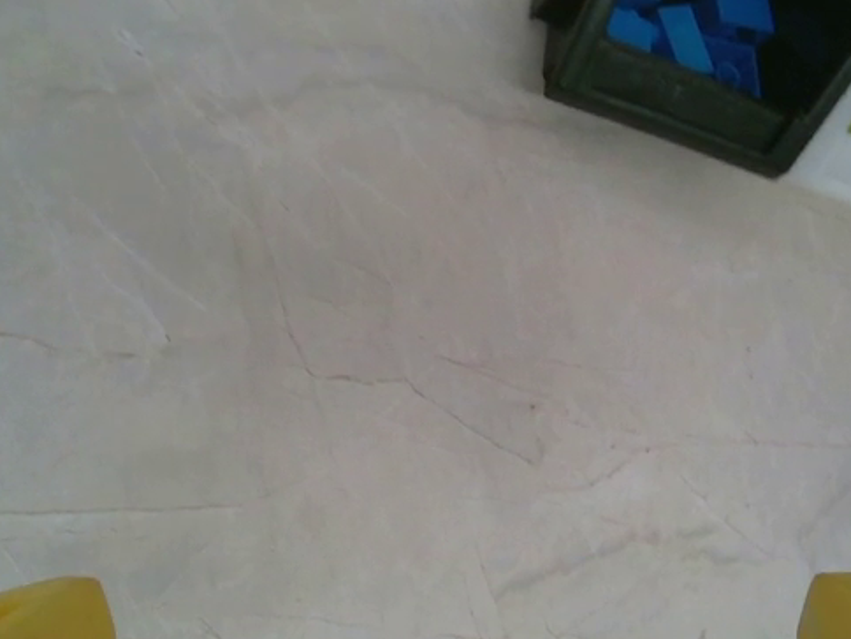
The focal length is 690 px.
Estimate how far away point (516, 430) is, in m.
0.267
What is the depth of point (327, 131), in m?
0.259
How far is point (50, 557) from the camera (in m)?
0.203
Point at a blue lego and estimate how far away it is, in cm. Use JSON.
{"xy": [730, 13], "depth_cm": 30.3}
